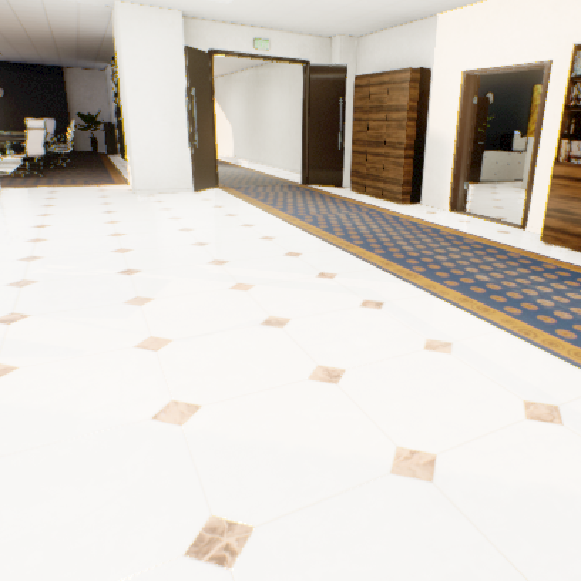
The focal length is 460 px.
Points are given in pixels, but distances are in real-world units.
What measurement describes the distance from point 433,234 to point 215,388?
13.1ft

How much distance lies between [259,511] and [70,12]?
959cm

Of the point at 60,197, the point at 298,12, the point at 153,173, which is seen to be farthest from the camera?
the point at 153,173

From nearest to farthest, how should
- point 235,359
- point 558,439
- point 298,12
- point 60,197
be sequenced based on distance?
point 558,439, point 235,359, point 298,12, point 60,197

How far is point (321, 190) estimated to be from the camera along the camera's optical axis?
9240 mm

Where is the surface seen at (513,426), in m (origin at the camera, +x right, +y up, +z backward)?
(0.99, -0.60, -1.94)

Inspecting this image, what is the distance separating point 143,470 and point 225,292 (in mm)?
1908

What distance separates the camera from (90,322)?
10.2 feet

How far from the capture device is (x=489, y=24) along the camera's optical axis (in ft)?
19.3

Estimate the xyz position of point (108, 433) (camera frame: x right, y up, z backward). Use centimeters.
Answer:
(-73, -58, -203)

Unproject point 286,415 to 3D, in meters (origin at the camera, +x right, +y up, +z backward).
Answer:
(0.00, -0.55, -2.09)

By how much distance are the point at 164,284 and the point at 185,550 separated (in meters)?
2.56

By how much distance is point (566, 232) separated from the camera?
481 centimetres

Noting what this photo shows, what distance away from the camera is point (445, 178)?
23.5 ft

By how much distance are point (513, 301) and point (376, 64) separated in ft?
22.3

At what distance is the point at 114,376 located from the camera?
96.9 inches

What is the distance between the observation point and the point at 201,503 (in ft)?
5.39

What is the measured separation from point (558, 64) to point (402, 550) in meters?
5.81

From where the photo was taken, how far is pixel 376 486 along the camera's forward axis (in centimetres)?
166

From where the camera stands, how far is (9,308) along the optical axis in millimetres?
3358

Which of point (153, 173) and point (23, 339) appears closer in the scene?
point (23, 339)

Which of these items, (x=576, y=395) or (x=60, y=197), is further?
(x=60, y=197)

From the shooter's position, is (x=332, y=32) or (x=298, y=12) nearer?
(x=298, y=12)
